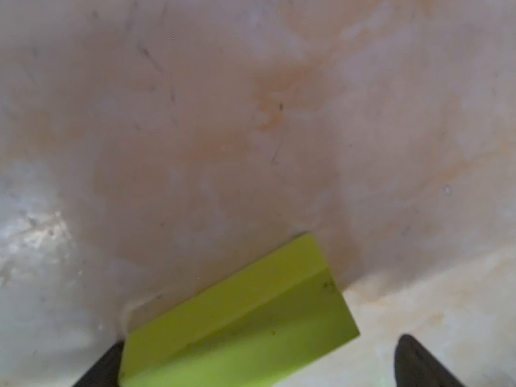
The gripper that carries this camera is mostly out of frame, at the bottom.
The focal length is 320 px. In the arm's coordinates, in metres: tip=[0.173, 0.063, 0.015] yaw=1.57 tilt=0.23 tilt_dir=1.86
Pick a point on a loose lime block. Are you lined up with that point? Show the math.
Loose lime block: pixel (238, 346)
Where the gripper would land: (258, 365)
Offset right in the picture ≈ -0.006 m
Offset up in the picture ≈ 0.011 m
Picture right, in the arm's axes = (cos(yaw), sin(yaw)) = (cos(1.57), sin(1.57)) = (0.001, 1.000)
Picture up, in the arm's axes = (-sin(yaw), cos(yaw)) = (-1.000, 0.001)
Move = offset right × picture right + offset up × picture up = -0.006 × (0.001, 1.000) + 0.011 × (-1.000, 0.001) = (-0.011, -0.006) m
Target = tip + move = (0.173, 0.063) + (-0.011, -0.006) = (0.162, 0.057) m
Distance to move = √((-0.011)² + (-0.006)²) = 0.013 m
Lined up (within 0.02 m)? 0.013 < 0.02, so yes
